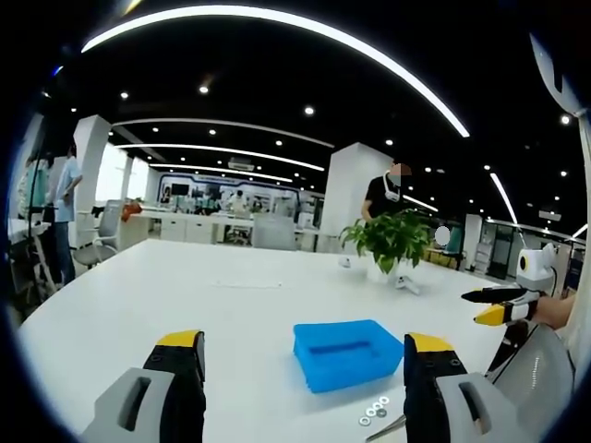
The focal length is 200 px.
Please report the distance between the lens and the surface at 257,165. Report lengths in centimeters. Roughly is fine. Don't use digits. Four hundred eighty-two centimetres
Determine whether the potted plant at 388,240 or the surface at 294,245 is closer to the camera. The potted plant at 388,240
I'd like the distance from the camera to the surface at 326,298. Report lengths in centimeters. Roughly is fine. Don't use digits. Fifty-seven centimetres
